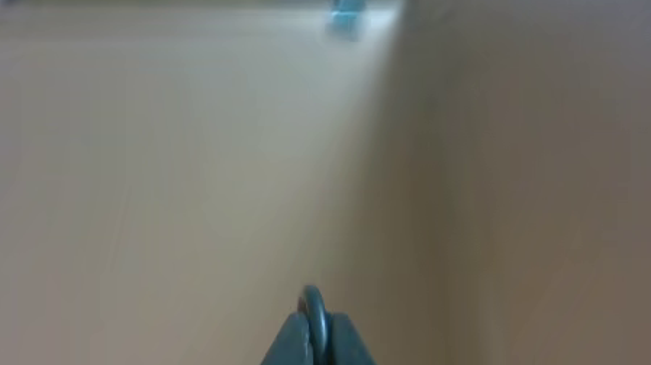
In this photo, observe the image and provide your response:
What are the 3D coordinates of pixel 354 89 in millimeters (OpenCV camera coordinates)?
(38, -122, 607)

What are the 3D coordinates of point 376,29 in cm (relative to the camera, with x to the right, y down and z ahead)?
(6.9, -20.9, 63.4)

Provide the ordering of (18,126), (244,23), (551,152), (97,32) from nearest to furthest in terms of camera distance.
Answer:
(18,126) < (97,32) < (551,152) < (244,23)

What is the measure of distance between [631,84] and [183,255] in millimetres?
471

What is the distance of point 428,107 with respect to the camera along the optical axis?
657mm

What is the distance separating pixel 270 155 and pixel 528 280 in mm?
338

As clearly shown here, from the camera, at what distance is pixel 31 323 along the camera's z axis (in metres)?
0.43

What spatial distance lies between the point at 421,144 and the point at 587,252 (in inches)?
9.52

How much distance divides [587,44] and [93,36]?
50.5 centimetres

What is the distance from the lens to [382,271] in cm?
59.8

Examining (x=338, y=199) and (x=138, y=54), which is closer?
(x=138, y=54)

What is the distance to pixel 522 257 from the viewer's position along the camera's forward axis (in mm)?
566

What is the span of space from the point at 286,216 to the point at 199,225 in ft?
0.33

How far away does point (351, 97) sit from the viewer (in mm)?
604

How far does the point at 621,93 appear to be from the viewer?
1.459 feet

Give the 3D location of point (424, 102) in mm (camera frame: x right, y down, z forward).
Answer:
(138, -113, 654)

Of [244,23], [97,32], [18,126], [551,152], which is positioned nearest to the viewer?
[18,126]

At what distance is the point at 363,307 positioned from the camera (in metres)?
0.58

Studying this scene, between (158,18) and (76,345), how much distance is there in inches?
13.65

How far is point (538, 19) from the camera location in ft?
1.66

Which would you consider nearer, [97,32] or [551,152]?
[97,32]

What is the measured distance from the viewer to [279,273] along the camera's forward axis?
540mm

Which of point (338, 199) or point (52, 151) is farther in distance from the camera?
point (338, 199)
